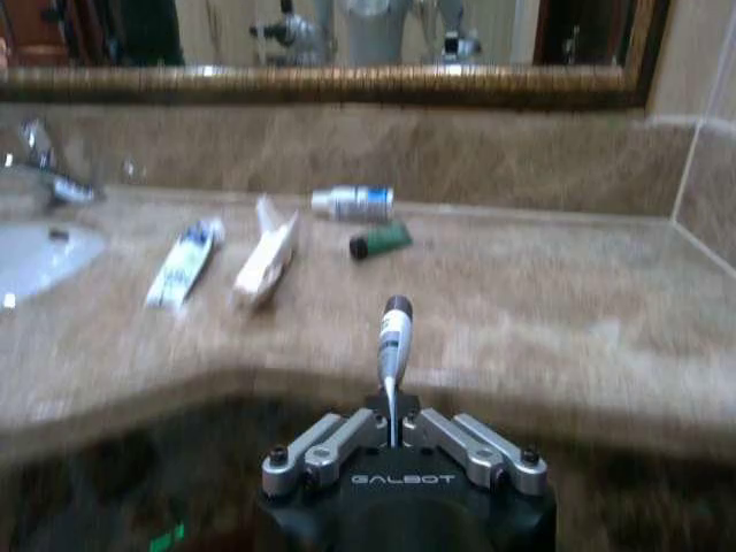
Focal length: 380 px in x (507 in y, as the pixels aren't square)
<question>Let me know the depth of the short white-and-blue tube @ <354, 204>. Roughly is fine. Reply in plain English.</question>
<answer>Along the camera's viewing axis, the short white-and-blue tube @ <354, 204> is 25 inches out.</answer>
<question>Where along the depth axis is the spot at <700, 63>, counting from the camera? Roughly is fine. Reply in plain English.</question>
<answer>In camera coordinates, the spot at <700, 63> has a depth of 22 inches.</answer>
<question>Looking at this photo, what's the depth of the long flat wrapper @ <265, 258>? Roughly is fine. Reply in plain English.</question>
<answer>The long flat wrapper @ <265, 258> is at a depth of 18 inches.</answer>
